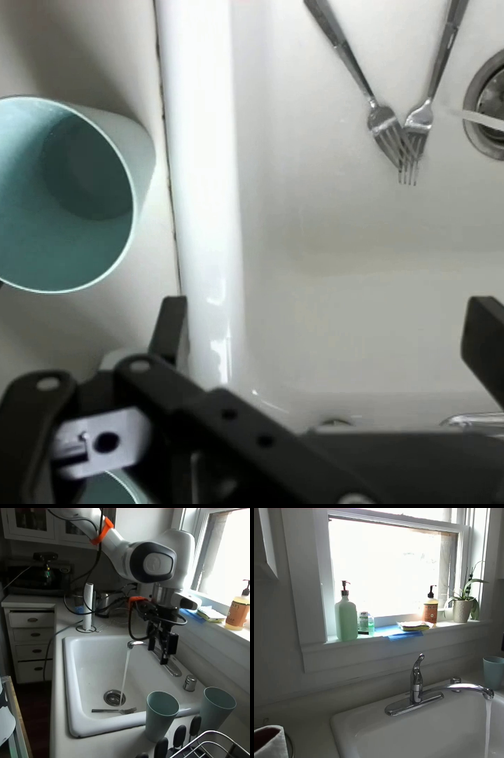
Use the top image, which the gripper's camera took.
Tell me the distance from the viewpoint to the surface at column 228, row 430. 8.6cm
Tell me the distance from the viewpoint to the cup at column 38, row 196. 30.4cm
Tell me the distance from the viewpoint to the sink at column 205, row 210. 34.4cm
